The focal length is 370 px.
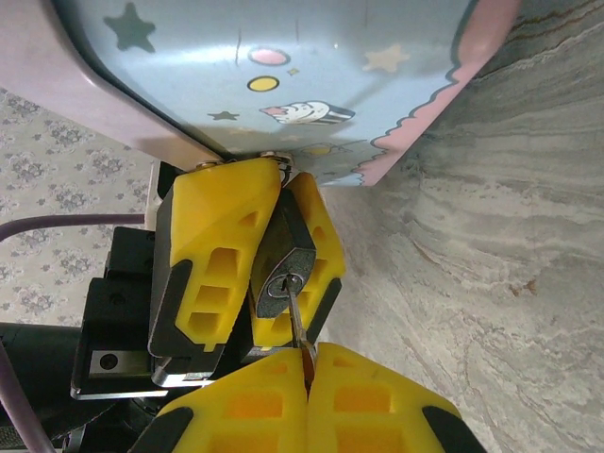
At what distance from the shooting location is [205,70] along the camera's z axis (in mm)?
60

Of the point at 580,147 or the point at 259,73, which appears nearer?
the point at 259,73

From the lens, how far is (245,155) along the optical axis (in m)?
0.113

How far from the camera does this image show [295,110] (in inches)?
3.09

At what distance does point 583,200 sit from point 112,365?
0.163 metres

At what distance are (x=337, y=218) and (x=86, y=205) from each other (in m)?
0.541

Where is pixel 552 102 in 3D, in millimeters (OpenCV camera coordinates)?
(70, -35, 102)

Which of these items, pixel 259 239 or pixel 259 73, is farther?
pixel 259 239

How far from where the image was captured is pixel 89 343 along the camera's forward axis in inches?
5.45

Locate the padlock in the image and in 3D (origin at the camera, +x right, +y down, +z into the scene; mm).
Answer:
(281, 266), at (-6, 11, 104)

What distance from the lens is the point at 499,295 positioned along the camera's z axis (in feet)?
0.426

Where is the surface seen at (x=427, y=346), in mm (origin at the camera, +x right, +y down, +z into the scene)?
(62, 59, 182)

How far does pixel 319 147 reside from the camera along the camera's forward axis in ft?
0.351

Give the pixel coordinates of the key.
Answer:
[297,326]

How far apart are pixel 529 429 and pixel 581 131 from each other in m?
0.096

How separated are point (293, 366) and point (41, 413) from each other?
15.6 cm

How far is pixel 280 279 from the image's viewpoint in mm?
108

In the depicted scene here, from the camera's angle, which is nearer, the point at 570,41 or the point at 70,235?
the point at 570,41

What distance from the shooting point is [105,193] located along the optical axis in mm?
659
